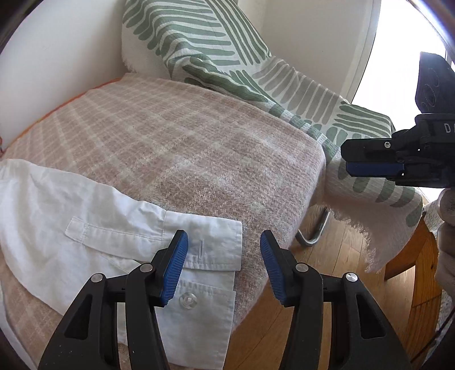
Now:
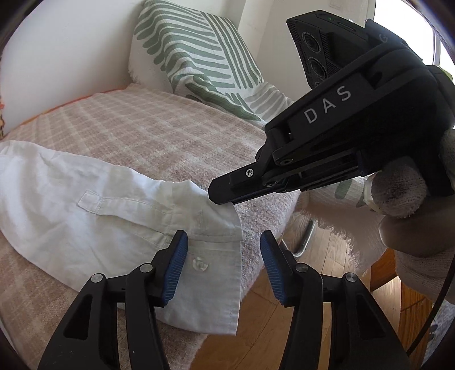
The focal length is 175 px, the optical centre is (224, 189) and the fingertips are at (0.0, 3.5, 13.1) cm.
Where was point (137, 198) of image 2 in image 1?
[121, 229]
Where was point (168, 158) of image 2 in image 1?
[155, 165]
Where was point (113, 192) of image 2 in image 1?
[96, 218]
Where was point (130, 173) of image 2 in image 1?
[112, 194]
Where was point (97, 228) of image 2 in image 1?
[85, 260]
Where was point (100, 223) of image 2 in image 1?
[86, 255]
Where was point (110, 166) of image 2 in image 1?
[93, 184]
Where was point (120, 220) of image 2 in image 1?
[107, 254]
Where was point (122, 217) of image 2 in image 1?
[108, 252]
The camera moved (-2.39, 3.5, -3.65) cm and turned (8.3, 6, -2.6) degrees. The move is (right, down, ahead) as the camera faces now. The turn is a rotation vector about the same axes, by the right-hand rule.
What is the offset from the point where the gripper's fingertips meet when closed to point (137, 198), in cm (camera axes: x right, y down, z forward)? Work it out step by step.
Match in image 1: (121, 229)
Lens distortion: too large to triangulate
Depth by eye ≈ 14.5 cm
Right of the camera ≈ -7.9 cm
Down from the camera ≈ 0.8 cm
From the fingertips = (right, down, depth) − fingertips = (-7.9, 0.8, 14.5) − (0.0, 3.5, 13.1) = (-7.9, -2.7, 1.4) cm
Would the fingertips close on that exact spot? no
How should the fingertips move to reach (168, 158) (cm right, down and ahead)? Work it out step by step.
Match in image 1: (155, 165)
Lens distortion: small
With the camera's turn undone = (155, 165) rotated by (-8.3, -6, 2.6) degrees = (134, 186)
Shift in x = 134 − 168 = -34 px
Pixels from centre = 134 − 224 = -90 px
Depth = (focal length × move right − pixels from centre × move ahead) ÷ shift = (175 × (-2.39) − (-90) × (-3.65)) ÷ (-34) = (-418.25 − 328.5) ÷ (-34) = -746.75 ÷ (-34) = 22.0 cm
Right of the camera ≈ -7.4 cm
Down from the camera ≈ -4.0 cm
From the fingertips = (right, down, depth) − fingertips = (-7.4, -4.0, 22.0) − (0.0, 3.5, 13.1) = (-7.4, -7.5, 8.9) cm
Would the fingertips close on that exact spot? no
